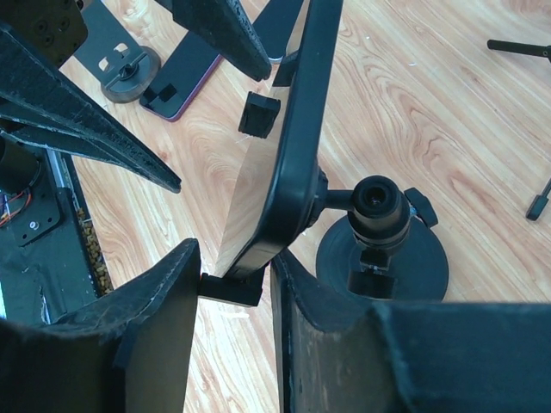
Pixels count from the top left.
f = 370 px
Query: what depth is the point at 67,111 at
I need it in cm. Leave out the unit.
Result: 11.6
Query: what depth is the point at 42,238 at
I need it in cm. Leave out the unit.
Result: 44.1
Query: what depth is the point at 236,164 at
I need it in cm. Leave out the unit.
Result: 41.8
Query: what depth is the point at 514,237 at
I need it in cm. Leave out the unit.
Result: 32.9
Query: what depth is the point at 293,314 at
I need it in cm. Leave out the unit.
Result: 8.7
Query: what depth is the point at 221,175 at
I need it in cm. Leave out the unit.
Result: 41.7
